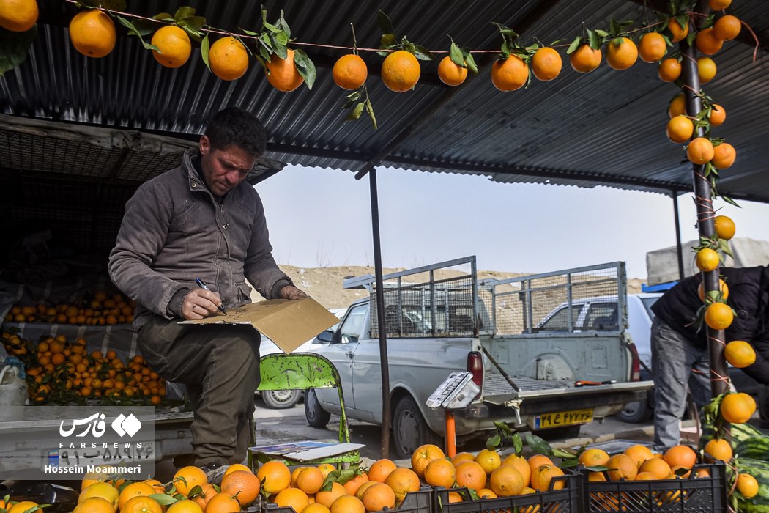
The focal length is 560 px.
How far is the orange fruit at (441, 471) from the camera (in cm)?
194.0
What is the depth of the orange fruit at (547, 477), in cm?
201.2
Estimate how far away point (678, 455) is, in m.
2.189
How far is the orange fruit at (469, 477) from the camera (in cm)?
199.6
